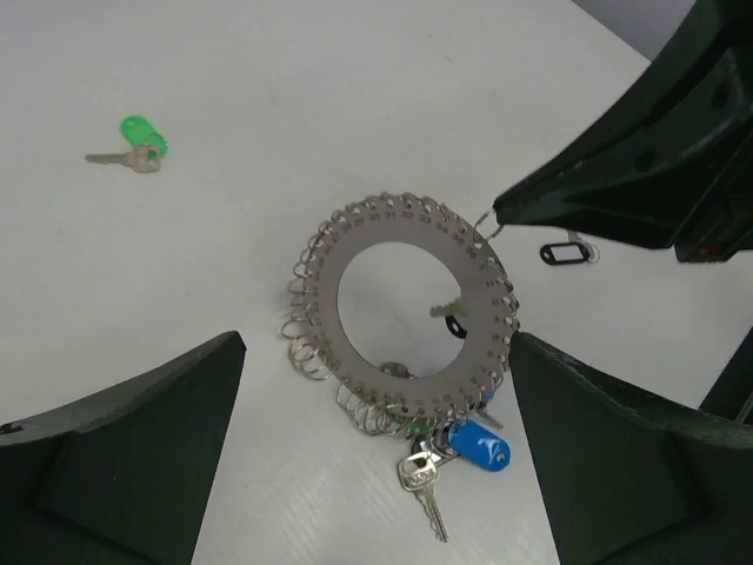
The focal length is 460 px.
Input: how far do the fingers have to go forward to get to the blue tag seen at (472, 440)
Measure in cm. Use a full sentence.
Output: Along the tool axis, the blue tag seen at (472, 440) sits beyond the tool tip by 3.1 cm.
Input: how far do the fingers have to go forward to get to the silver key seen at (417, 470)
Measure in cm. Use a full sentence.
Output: Along the tool axis, the silver key seen at (417, 470) sits beyond the tool tip by 1.4 cm.
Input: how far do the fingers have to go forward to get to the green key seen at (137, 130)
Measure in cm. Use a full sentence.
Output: Along the tool axis, the green key seen at (137, 130) sits beyond the tool tip by 25.2 cm.
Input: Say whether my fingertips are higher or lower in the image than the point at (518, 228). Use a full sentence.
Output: The fingertips are lower in the image.
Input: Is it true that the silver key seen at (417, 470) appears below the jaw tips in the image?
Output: Yes.
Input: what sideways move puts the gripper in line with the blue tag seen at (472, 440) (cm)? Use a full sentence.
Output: Seen from the wrist camera, the blue tag seen at (472, 440) is offset from the fingertips by 6.1 cm right.
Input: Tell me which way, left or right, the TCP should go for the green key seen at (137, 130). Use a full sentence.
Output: Measured against the claw, the green key seen at (137, 130) lies left.
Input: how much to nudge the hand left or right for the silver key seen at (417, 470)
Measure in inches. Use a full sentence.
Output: The arm's lateral step to align the jaws with the silver key seen at (417, 470) is 1.0 in right.
